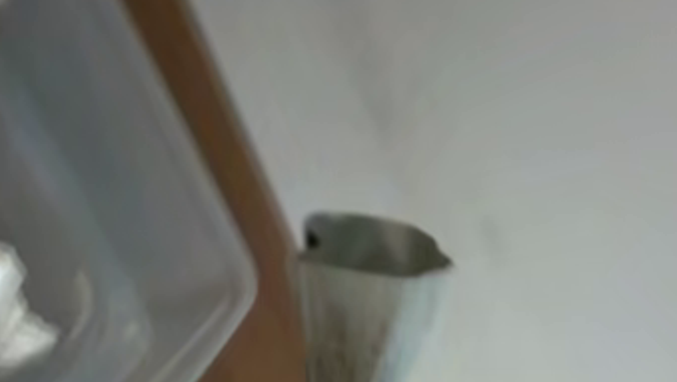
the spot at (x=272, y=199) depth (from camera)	0.568 metres.
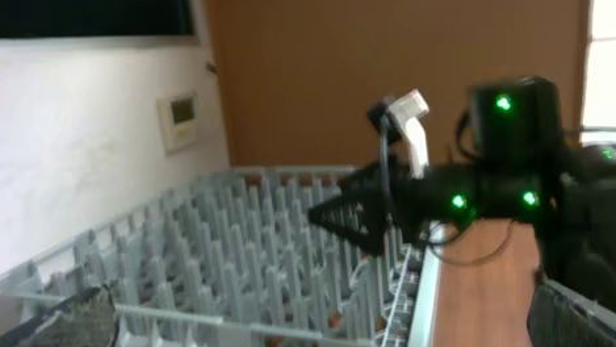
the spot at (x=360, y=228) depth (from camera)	0.405 metres.
